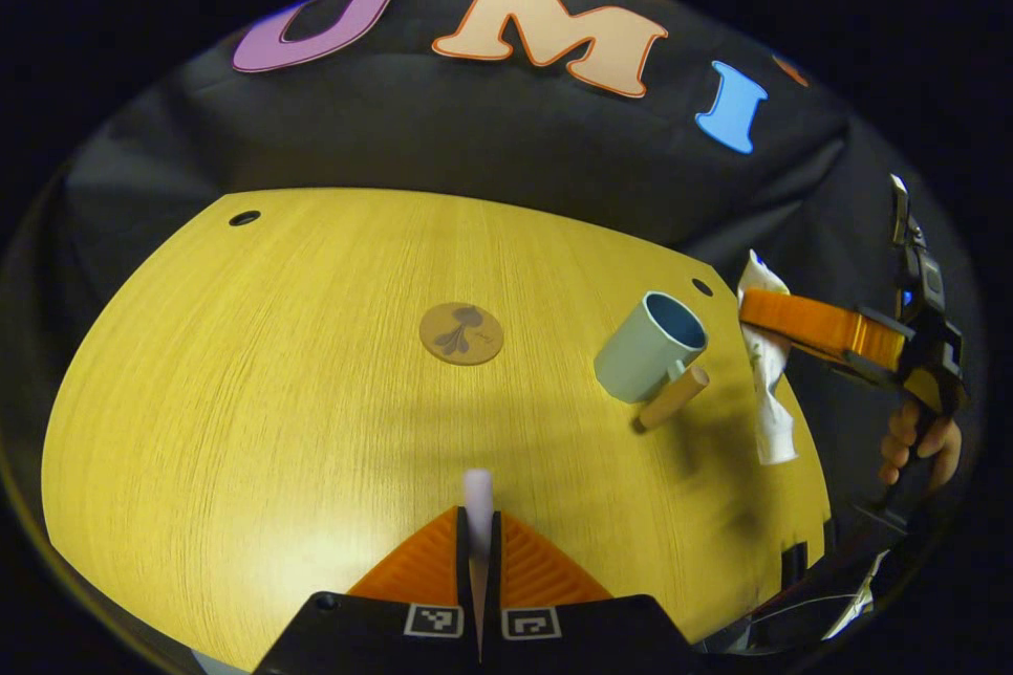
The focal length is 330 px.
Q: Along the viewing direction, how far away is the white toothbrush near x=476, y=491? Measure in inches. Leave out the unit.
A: 5.4
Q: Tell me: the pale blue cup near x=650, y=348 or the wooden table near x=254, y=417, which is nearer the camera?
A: wooden table
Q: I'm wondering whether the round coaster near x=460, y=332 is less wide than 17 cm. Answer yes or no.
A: Yes.
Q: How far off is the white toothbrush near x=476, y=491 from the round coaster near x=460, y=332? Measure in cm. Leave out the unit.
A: 17.5
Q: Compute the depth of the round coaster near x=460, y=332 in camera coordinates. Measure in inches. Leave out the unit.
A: 11.0
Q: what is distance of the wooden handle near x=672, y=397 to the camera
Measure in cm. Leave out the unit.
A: 21.3
